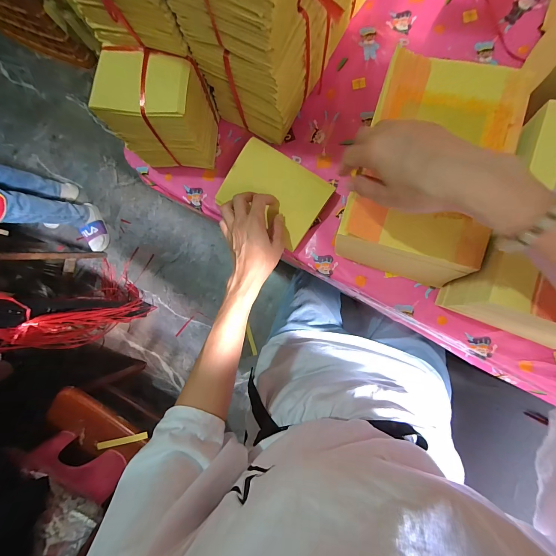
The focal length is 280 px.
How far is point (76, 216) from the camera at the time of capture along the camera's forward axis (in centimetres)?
119.6

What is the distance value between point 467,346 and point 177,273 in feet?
3.75

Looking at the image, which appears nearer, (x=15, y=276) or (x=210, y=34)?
(x=210, y=34)

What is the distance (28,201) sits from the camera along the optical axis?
3.345 ft

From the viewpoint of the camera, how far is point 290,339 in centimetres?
59.3

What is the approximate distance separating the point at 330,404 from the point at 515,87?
0.47 m

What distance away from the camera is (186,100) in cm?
34.7

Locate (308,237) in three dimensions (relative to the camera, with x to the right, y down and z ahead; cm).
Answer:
(4.9, -6.4, 44.5)

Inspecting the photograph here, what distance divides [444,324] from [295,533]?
331 mm

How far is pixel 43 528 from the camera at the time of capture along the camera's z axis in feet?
1.95

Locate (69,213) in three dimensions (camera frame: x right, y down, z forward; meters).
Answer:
(-0.877, -0.273, 1.172)

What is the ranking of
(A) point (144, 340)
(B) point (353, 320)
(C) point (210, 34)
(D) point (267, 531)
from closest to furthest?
(D) point (267, 531) → (C) point (210, 34) → (B) point (353, 320) → (A) point (144, 340)

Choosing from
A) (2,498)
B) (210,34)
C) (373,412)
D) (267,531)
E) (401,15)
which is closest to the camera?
(267,531)

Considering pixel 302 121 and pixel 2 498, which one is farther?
pixel 2 498

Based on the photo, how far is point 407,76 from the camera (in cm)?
33.3

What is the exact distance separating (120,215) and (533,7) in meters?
1.44

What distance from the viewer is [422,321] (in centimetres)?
40.7

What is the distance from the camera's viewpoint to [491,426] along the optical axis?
600 millimetres

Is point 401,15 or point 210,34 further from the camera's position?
point 401,15

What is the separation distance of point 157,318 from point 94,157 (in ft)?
2.75

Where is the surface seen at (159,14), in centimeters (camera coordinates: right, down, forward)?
(-12.7, -28.3, 29.9)

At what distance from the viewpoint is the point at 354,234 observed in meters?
0.33

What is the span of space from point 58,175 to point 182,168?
1.27 metres
